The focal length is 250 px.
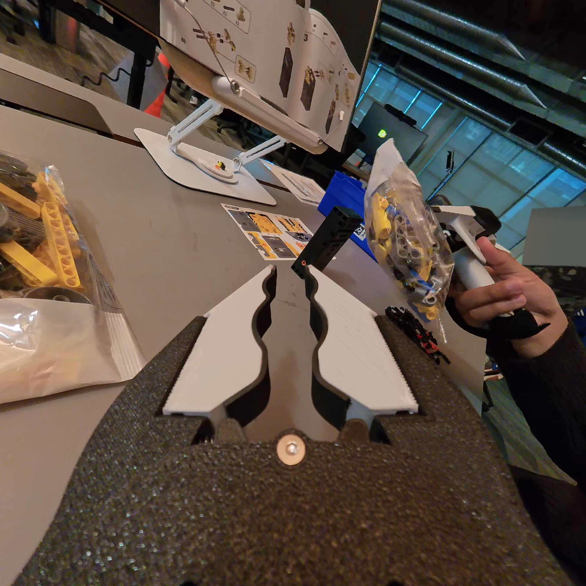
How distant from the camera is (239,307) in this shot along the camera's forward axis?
3.93 inches

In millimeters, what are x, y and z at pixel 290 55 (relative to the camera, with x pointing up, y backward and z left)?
(302, -312, 4)

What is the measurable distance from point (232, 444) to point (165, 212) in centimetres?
30.0

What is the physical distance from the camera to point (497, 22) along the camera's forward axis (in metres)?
3.374

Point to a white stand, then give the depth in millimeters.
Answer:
[203, 171], 421 millimeters

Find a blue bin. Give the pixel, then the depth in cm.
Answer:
(344, 196), 60.9 cm

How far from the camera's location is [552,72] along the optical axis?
323.1cm

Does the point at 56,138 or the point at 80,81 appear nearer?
the point at 56,138

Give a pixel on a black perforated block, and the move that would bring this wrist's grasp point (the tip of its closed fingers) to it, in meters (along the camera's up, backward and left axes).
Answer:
(330,241), offset (0.051, -0.163, -0.048)

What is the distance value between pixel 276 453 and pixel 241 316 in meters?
0.053

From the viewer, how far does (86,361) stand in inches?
5.15

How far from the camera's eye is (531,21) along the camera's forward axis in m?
3.141

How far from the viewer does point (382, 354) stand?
79 millimetres

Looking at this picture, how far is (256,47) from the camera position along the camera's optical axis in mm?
280

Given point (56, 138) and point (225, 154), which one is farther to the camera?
point (225, 154)

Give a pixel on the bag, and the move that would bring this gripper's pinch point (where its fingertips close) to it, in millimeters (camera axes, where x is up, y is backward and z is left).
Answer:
[409,244], offset (21, -27, -85)

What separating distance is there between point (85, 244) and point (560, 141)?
703.5 centimetres

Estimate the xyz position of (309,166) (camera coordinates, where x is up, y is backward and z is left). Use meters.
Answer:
(1.100, -2.143, -0.142)

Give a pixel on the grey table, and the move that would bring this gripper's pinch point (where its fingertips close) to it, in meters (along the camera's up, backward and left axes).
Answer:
[164,241], offset (0.038, -0.098, 0.131)

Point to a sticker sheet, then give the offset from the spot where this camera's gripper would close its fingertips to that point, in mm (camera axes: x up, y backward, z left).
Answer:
[269, 233], offset (83, -247, 38)

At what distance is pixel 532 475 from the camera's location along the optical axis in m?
0.284

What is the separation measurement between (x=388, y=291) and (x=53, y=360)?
19.71 inches

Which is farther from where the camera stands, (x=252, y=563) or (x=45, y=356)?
(x=45, y=356)
